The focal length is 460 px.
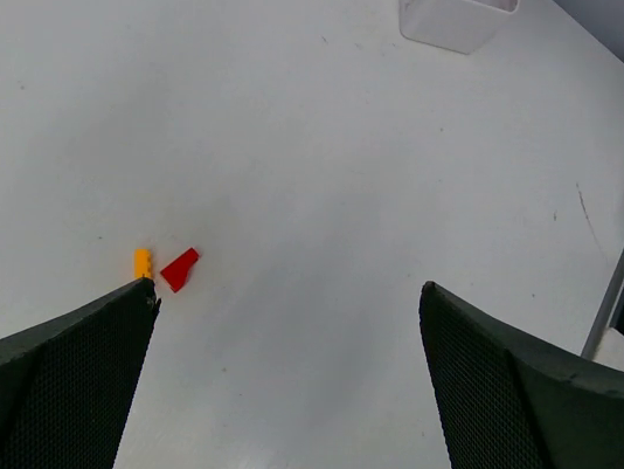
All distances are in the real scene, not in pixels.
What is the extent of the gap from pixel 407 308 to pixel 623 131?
38.2 cm

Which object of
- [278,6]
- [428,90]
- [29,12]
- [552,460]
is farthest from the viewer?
[428,90]

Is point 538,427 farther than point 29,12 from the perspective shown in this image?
No

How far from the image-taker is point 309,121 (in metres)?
0.43

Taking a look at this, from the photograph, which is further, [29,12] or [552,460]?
[29,12]

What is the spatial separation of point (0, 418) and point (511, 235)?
0.47 meters

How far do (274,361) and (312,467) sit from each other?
0.09 metres

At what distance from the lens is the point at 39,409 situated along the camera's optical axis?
0.08 m

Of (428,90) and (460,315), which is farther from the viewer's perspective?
(428,90)

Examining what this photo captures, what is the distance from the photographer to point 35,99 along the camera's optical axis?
363 millimetres

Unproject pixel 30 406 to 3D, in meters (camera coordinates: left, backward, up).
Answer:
(0.050, -0.080, -0.031)

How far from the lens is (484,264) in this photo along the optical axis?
17.79 inches

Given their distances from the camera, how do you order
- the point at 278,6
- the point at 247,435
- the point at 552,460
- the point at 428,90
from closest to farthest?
the point at 552,460 → the point at 247,435 → the point at 278,6 → the point at 428,90

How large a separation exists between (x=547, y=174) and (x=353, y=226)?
0.25 m

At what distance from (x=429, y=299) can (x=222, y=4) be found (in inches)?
15.93

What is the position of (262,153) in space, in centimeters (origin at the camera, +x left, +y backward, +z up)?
(4.5, -41.0, 7.2)

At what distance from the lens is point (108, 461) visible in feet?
0.37

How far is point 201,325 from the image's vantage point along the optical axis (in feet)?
1.18

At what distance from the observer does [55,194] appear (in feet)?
1.15

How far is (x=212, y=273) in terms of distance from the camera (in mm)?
371

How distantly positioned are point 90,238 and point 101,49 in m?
0.17

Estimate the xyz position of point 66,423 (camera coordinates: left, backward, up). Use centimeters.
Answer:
(5.1, -9.2, -3.9)

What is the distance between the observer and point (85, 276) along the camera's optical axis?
342 millimetres
